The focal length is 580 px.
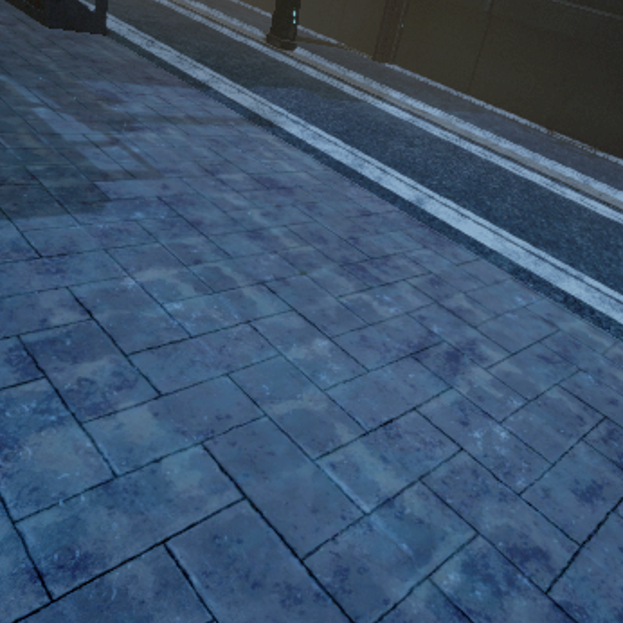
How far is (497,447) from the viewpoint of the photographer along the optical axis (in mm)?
3499

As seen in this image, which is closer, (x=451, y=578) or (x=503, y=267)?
(x=451, y=578)

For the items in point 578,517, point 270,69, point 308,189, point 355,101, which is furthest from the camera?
point 270,69

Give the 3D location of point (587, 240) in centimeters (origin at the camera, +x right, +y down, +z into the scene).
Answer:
(376, -97, 725)

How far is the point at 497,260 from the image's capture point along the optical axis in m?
6.03

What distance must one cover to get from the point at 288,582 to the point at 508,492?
1350mm

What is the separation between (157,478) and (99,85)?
23.2 feet

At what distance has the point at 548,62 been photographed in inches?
561

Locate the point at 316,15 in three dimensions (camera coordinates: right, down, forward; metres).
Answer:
(0.25, -10.80, 20.56)

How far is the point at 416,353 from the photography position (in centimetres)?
422

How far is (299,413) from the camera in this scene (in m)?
3.49

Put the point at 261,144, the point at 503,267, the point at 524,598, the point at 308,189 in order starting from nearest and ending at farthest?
the point at 524,598 → the point at 503,267 → the point at 308,189 → the point at 261,144

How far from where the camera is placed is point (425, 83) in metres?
16.3

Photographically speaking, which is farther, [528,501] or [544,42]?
[544,42]

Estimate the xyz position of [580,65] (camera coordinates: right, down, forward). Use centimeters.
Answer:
(699, -641, 1361)

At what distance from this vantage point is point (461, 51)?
1624 centimetres

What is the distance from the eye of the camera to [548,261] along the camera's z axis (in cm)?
629

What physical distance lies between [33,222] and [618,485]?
15.1 feet

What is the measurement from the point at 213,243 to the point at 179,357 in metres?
1.59

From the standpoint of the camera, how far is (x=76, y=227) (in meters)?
4.88

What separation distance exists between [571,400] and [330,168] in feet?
15.1

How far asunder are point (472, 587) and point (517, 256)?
435cm

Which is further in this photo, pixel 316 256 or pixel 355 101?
pixel 355 101
